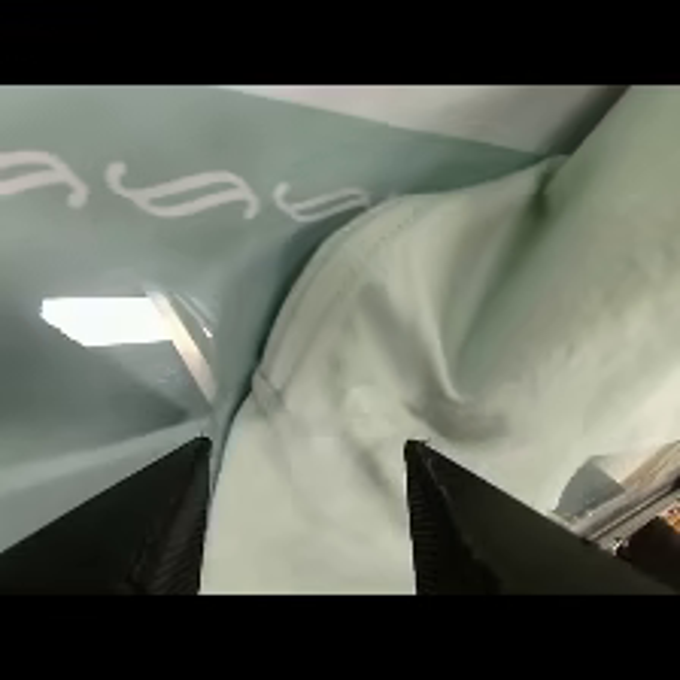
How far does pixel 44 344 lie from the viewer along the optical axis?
0.443 feet

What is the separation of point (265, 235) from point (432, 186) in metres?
0.05

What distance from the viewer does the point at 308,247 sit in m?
0.16

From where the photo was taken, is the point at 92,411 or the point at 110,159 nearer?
the point at 110,159

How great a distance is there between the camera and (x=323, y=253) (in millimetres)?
164

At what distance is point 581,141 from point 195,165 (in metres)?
0.13

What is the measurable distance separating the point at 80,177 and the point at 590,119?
14.7 centimetres

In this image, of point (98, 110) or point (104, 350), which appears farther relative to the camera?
point (104, 350)

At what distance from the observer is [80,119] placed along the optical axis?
0.371 feet

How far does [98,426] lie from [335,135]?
7.9 centimetres

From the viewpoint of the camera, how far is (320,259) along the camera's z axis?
6.46 inches

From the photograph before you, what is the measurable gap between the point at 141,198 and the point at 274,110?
3.0 cm

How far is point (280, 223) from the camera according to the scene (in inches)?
6.04

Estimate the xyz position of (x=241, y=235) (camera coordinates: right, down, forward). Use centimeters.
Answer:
(-1.5, -2.4, 14.9)

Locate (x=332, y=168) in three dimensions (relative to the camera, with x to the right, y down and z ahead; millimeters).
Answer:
(3, -38, 153)

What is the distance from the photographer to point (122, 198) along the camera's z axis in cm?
12.6

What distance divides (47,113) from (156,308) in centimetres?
4.7

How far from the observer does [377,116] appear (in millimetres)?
153

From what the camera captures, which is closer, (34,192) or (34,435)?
(34,192)

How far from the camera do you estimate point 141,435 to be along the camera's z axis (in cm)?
16.7

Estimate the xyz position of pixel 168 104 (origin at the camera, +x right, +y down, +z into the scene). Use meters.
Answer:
(-0.025, -0.041, 0.121)
